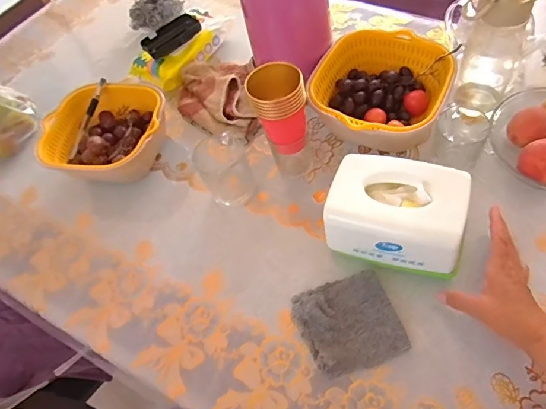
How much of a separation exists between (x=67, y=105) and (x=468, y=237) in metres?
0.653

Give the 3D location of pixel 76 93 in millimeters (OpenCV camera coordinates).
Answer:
(-310, -177, 715)

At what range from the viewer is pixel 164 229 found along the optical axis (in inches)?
25.40

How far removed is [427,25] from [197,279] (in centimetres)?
63.9

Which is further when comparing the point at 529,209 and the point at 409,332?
the point at 529,209

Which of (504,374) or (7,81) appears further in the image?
(7,81)

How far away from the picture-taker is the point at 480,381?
0.446 metres

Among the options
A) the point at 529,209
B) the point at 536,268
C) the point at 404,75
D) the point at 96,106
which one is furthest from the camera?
the point at 96,106

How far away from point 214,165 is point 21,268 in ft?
1.044

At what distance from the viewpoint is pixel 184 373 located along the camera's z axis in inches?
20.71

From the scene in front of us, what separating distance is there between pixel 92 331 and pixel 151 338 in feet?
0.269

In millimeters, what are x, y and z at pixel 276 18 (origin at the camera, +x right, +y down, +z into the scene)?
(9, -275, 621)

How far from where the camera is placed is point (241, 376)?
0.509 m

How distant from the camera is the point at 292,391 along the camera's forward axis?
1.595ft

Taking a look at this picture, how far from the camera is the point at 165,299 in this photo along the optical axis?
0.584 metres

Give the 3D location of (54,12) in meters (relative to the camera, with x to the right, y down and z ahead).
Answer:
(-0.468, -0.419, 0.983)

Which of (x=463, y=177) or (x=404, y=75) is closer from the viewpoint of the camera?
(x=463, y=177)

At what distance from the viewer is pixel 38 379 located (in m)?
0.814

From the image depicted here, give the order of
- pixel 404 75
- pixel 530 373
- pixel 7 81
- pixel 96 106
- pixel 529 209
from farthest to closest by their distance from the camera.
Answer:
pixel 7 81, pixel 96 106, pixel 404 75, pixel 529 209, pixel 530 373

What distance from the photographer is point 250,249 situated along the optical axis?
1.947 feet

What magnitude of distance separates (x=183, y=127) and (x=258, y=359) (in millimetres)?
441

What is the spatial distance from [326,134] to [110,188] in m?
0.363

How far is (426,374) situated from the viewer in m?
0.461
